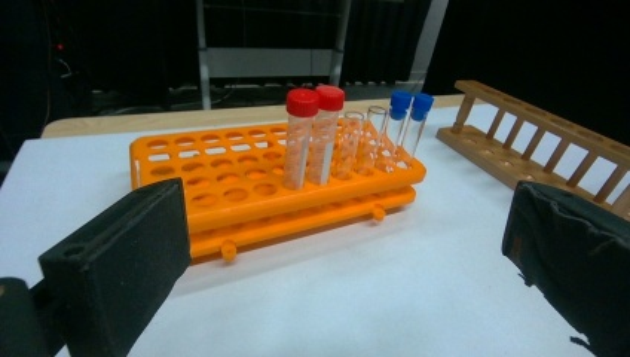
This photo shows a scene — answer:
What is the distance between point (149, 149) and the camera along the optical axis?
0.273m

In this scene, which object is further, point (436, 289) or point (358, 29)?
point (358, 29)

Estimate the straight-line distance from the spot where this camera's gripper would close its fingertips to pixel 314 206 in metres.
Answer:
0.141

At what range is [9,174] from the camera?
295mm

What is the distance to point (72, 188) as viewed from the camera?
29.0cm

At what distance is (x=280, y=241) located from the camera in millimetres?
268

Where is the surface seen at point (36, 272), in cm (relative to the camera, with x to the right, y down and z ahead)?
(-18.9, 6.3, 21.7)

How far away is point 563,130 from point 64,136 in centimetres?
56.6

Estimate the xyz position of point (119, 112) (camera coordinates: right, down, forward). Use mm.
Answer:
(-1050, -359, 1723)

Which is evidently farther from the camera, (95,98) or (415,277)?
(95,98)

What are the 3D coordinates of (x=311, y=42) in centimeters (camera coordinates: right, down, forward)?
(-2.5, -90.6, 213.6)

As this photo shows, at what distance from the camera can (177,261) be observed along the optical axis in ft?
0.268

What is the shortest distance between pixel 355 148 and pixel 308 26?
204.3 centimetres

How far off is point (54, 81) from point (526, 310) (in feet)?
5.032

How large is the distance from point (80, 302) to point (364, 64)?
8.593 ft

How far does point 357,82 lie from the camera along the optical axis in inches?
99.93

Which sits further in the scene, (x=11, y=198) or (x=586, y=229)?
(x=11, y=198)

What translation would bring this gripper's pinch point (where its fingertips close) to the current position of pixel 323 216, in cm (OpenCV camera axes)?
(-0.3, 2.4, 15.6)

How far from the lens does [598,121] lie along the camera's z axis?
3.064 ft

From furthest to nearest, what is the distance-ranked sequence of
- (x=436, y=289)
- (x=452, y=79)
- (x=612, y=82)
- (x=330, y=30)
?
(x=330, y=30)
(x=452, y=79)
(x=612, y=82)
(x=436, y=289)

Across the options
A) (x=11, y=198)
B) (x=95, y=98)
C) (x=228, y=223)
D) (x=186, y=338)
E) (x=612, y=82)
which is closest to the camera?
(x=186, y=338)

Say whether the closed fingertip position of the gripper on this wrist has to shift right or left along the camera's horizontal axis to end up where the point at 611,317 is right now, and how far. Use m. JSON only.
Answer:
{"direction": "right", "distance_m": 0.047}

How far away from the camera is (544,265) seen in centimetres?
7.5

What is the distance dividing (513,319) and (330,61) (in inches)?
72.64

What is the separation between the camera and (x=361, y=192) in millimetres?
273

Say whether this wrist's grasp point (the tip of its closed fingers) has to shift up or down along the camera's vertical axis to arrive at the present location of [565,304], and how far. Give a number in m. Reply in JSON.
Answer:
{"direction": "down", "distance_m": 0.020}

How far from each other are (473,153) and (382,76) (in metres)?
2.357
